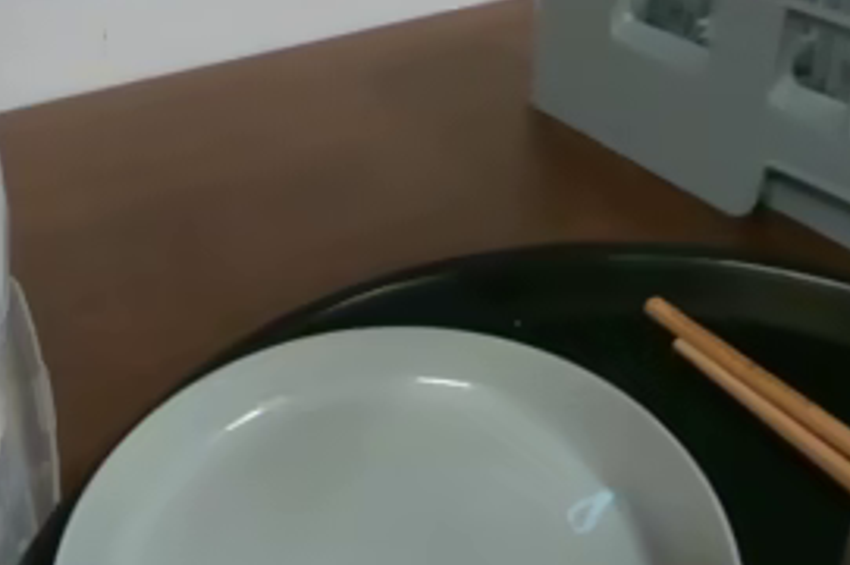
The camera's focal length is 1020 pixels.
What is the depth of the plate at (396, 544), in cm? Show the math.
Real size ≈ 18.6 cm
Edge pixels: (67, 532), (729, 532)
Size in the image = 729 - 67 = 662 px
Distance = focal length * real size / size in the image = 1020 * 18.6 / 662 = 28.7 cm
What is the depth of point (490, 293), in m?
0.398
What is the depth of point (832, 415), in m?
0.336
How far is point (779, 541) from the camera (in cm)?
29.9
